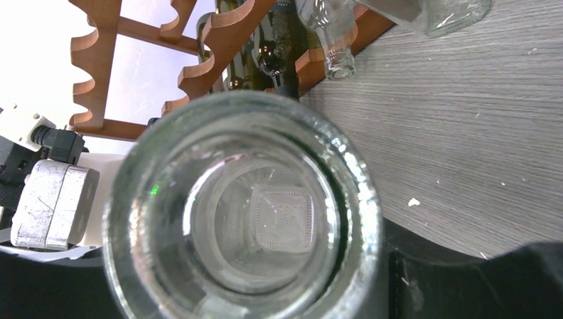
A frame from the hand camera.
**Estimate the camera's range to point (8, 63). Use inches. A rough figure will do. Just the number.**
24

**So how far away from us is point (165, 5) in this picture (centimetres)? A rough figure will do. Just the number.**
72

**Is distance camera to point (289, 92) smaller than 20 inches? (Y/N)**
Y

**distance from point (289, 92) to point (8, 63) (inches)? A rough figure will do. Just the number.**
24

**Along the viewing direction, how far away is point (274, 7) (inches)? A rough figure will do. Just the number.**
15

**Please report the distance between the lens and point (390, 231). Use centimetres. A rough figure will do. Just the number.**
9

